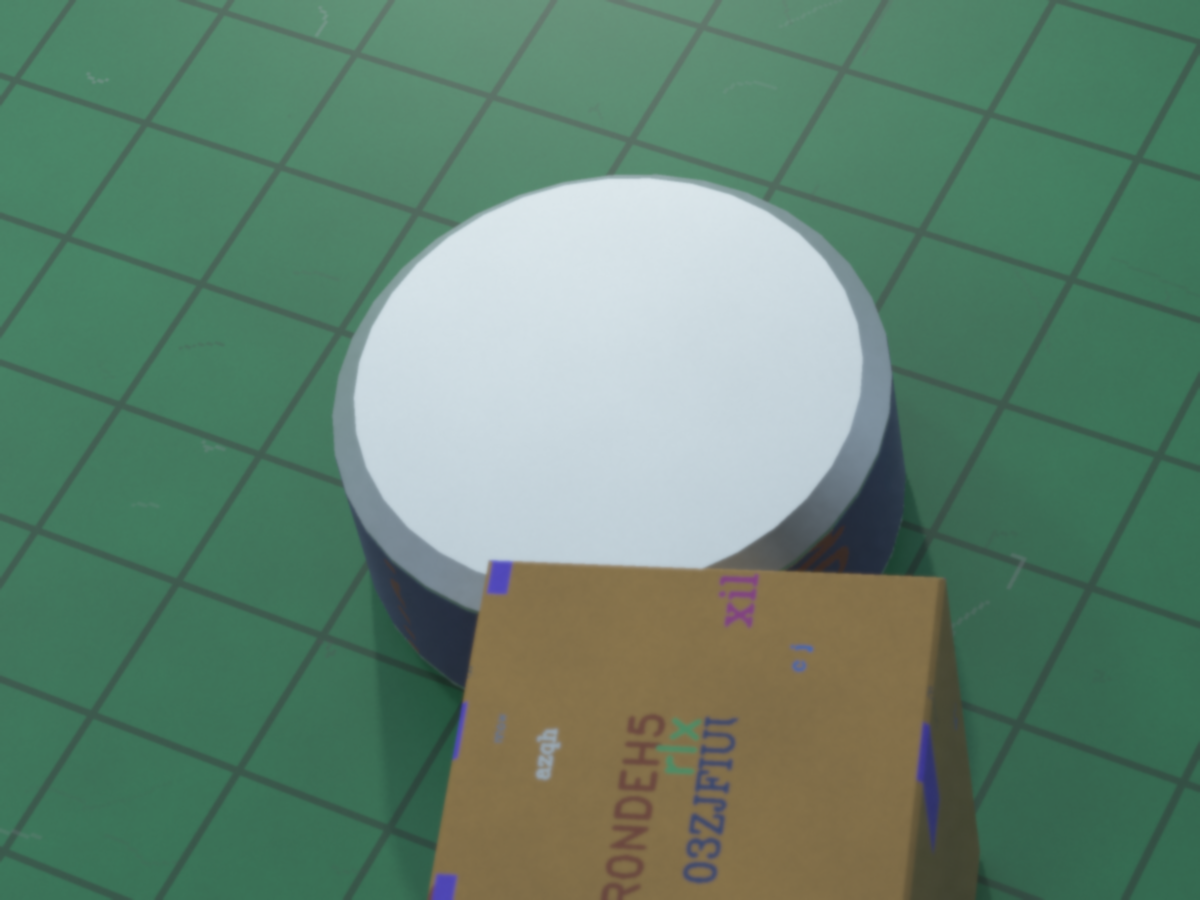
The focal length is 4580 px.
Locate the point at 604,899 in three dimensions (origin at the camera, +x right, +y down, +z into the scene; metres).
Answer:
(0.001, 0.058, 0.590)

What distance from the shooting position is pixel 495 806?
0.600 meters

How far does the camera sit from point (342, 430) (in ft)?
2.267

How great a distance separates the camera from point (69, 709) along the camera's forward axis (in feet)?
2.321

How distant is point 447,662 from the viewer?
691 mm

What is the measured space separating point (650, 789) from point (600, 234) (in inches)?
5.13

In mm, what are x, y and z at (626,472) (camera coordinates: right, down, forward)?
(4, 3, 676)

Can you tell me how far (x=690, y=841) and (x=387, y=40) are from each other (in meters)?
0.227

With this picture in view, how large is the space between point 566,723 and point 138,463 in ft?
0.488

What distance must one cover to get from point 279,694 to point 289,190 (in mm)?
100

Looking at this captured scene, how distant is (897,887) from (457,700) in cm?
13.0

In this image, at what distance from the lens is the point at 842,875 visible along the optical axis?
1.927 feet

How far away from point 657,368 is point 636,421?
10 millimetres

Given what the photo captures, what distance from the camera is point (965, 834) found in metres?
0.650

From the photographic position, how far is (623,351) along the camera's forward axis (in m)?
0.690

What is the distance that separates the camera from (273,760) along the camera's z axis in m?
0.697

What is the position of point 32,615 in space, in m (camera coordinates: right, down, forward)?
(-0.089, 0.026, 0.719)

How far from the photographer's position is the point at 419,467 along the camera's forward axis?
682 mm
